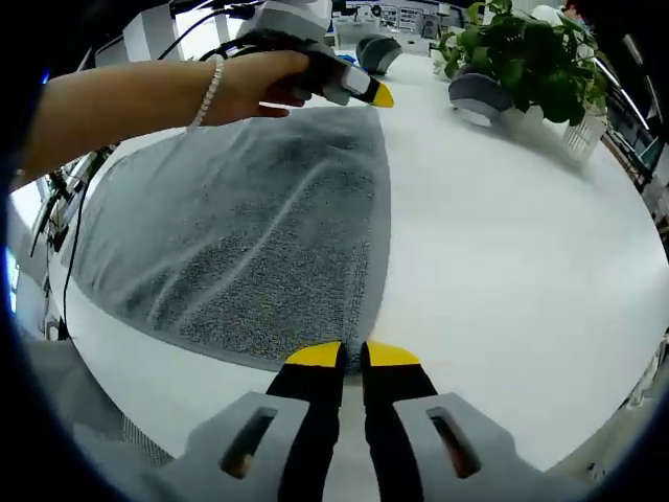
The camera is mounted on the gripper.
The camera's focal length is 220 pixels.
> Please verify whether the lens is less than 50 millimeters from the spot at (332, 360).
no
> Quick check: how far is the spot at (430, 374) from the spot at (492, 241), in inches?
4.7 inches
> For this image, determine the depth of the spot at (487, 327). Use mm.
121 millimeters
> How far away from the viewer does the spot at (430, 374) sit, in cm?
10.9 centimeters
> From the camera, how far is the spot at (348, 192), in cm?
18.8 centimeters
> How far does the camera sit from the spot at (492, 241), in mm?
157 millimeters
